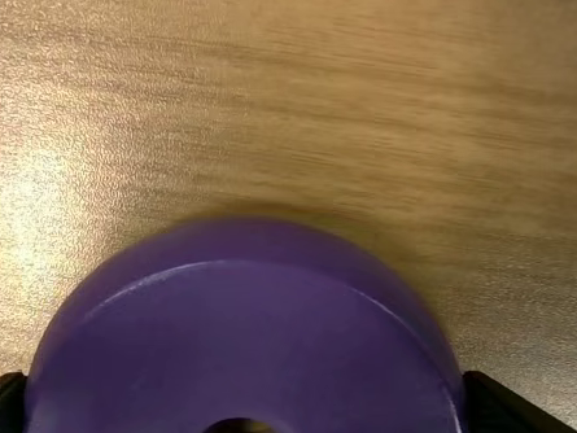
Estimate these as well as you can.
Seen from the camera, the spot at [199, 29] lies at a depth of 0.084m.
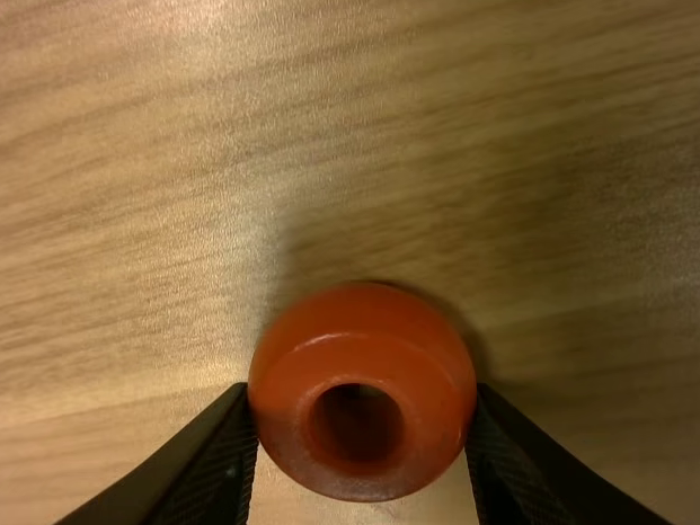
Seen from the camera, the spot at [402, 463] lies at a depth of 0.079m.
